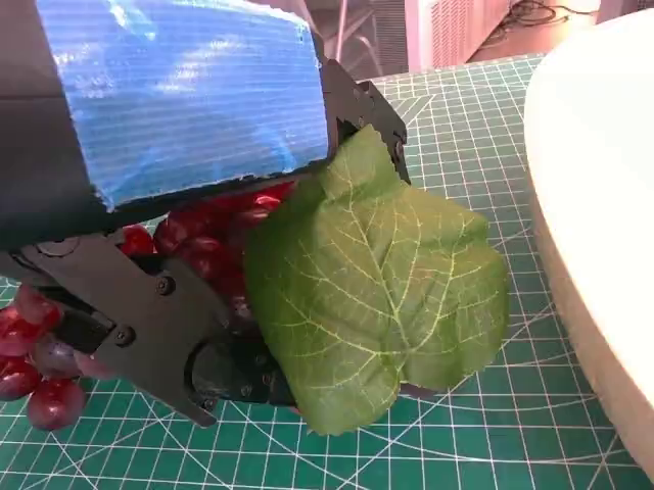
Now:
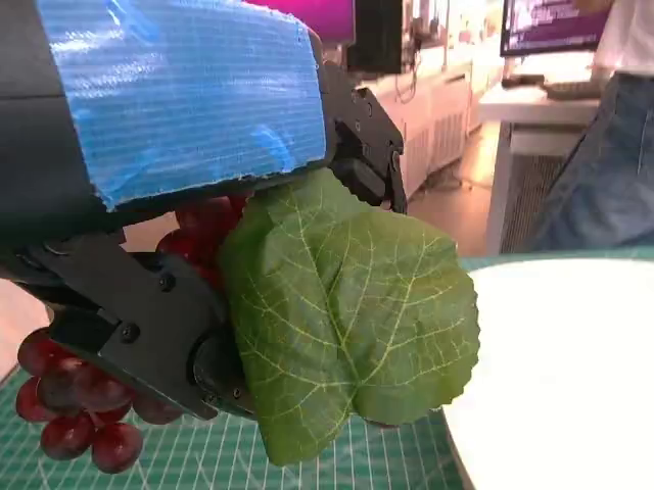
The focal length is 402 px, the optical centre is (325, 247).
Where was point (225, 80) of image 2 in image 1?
moved
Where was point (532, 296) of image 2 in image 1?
out of view
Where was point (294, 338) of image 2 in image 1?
moved
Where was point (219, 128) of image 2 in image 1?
moved
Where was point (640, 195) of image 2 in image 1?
out of view
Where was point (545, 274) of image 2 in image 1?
out of view
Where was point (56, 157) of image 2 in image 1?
on the gripper
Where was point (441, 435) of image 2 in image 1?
[531, 279]
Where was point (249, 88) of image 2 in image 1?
moved
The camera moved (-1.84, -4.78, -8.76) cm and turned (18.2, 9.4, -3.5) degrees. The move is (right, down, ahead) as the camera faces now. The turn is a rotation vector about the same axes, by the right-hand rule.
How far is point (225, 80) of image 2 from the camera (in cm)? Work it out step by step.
In image 1: it moved, so can't triangulate
Depth by eye ≈ 6.5 cm
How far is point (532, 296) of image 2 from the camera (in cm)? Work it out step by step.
In image 1: out of view, so can't triangulate
Depth by eye ≈ 30.0 cm
